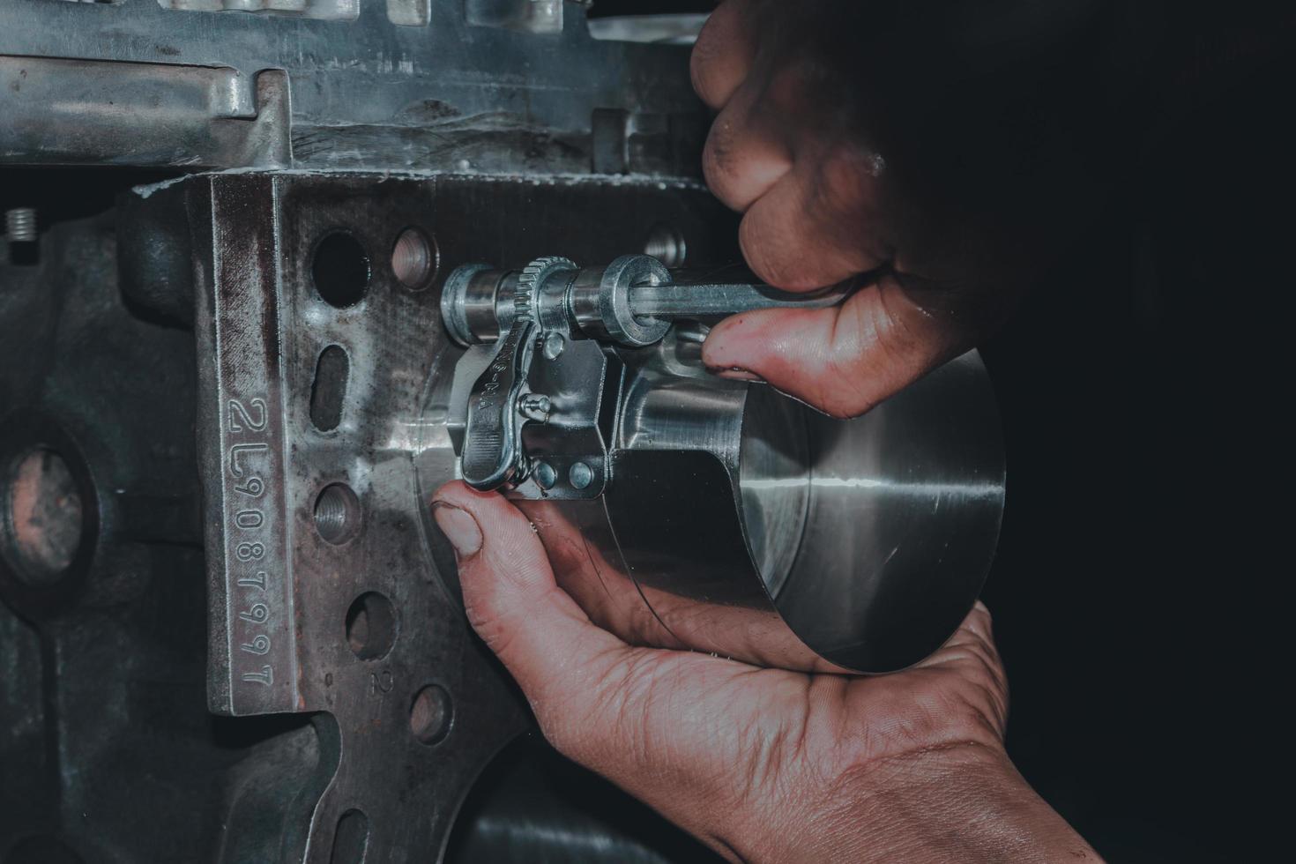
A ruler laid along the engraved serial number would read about 8.4 cm.
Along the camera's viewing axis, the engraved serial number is 59.4 cm out.
